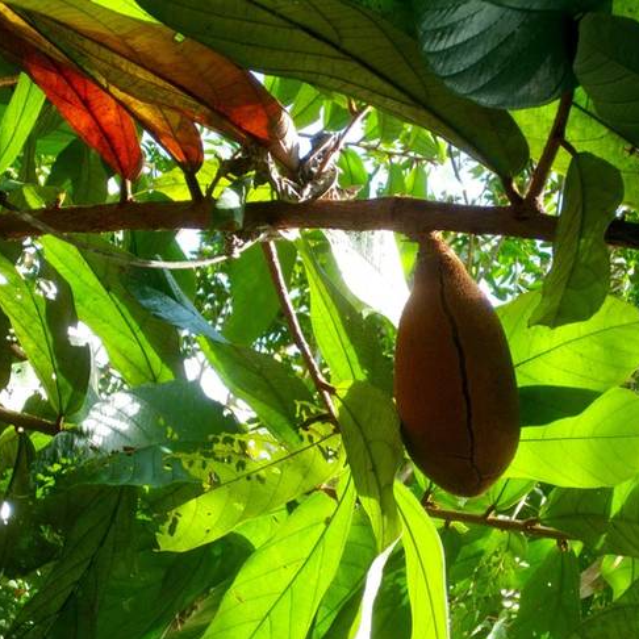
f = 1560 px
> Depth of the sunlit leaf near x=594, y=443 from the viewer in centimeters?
Close to 124 centimetres.
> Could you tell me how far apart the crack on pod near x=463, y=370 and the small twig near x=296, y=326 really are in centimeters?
I get 27 centimetres.
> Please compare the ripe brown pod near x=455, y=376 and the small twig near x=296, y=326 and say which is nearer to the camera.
The ripe brown pod, it seems.
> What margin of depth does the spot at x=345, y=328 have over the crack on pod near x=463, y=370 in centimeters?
21 centimetres farther.
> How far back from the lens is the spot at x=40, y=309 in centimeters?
146 centimetres or so.
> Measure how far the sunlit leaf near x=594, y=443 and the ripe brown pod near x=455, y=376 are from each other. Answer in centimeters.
Estimated: 26 centimetres.
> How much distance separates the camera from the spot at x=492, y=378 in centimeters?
Roughly 103 centimetres.
